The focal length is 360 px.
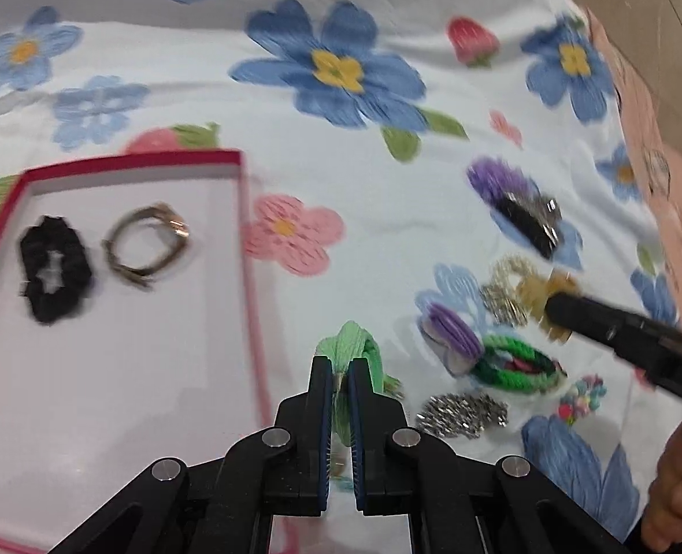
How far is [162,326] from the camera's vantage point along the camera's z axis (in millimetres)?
198

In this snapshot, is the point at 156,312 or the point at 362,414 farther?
the point at 156,312

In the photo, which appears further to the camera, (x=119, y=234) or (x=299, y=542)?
(x=119, y=234)

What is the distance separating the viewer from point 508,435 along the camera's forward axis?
0.208 m

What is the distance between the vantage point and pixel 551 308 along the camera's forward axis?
0.165m

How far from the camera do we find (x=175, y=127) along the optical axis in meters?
0.294

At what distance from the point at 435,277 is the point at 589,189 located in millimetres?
495

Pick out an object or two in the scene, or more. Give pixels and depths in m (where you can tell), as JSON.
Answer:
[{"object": "black scrunchie", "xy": [54, 277], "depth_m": 0.185}, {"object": "purple clip", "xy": [447, 337], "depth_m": 0.235}, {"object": "red-rimmed tray", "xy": [245, 245], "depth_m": 0.246}, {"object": "metal bangle", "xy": [147, 245]}, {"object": "green braided band", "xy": [519, 366]}, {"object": "light green hair tie", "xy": [355, 346]}]

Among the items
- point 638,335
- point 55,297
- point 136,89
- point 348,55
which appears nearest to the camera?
point 638,335

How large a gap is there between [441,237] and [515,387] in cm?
14.8

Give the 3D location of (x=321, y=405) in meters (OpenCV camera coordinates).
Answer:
(-0.005, 0.036, 0.095)

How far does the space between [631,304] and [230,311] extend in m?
0.492

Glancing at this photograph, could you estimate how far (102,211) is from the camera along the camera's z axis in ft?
0.767

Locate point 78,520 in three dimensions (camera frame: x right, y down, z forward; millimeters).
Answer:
(-137, 127, 114)

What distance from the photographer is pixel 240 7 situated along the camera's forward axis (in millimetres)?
352

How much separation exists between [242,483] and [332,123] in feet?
1.206

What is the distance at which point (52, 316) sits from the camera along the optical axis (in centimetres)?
17.4

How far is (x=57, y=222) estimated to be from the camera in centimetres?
19.7
